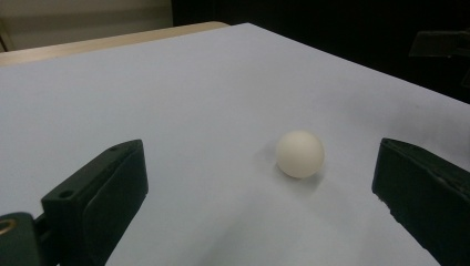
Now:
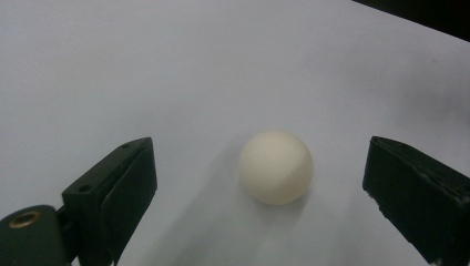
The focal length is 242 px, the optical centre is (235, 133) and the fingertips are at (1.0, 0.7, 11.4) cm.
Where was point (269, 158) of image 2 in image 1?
[297, 144]
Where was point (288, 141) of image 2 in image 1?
[309, 136]
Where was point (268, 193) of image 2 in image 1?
[295, 167]
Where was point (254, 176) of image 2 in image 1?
[286, 155]
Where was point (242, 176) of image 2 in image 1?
[278, 157]
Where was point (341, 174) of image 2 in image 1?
[346, 172]
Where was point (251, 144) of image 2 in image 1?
[284, 138]
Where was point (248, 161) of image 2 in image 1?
[283, 146]
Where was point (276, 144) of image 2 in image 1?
[301, 137]
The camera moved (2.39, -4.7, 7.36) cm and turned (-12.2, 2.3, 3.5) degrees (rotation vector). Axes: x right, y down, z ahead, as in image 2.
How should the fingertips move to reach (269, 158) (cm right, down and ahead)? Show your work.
Match in image 1: (297, 144)
Lens distortion: small
Corrected for the turn = (297, 144) rotated by (12.2, -2.3, -3.5) degrees = (287, 89)
Shift in y = 89 - 158 = -69 px
Pixels from centre = 89 - 133 = -44 px
Depth = (focal length · move down - pixels from centre · move ahead) / shift = (242 · (-4.7) - (-44) · 7.36) / (-69) = (-1137.4 - (-323.84)) / (-69) = -813.56 / (-69) = 11.8 cm
Right of the camera = (x - centre x) · depth / focal length = (269 - 235) · 11.8 / 242 = 1.7 cm
Down from the camera = (y - centre y) · depth / focal length = (158 - 133) · 11.8 / 242 = 1.2 cm
From the fingertips = (right, down, depth) - fingertips = (1.7, 1.2, 11.8) - (1.0, 0.7, 11.4) = (0.7, 0.5, 0.4) cm
Between the fingers? yes
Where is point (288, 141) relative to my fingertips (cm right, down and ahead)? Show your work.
Match in image 1: (309, 136)
Lens distortion: small
Corrected for the turn = (309, 136) rotated by (12.2, -2.3, -3.5) degrees = (298, 80)
Shift in y = 80 - 141 = -61 px
Pixels from centre = 80 - 133 = -53 px
Depth = (focal length · move down - pixels from centre · move ahead) / shift = (242 · (-4.7) - (-53) · 7.36) / (-61) = (-1137.4 - (-390.08)) / (-61) = -747.32 / (-61) = 12.3 cm
Right of the camera = (x - centre x) · depth / focal length = (288 - 235) · 12.3 / 242 = 2.7 cm
Down from the camera = (y - centre y) · depth / focal length = (141 - 133) · 12.3 / 242 = 0.4 cm
From the fingertips = (right, down, depth) - fingertips = (2.7, 0.4, 12.3) - (1.0, 0.7, 11.4) = (1.7, -0.3, 0.9) cm
Between the fingers? maybe
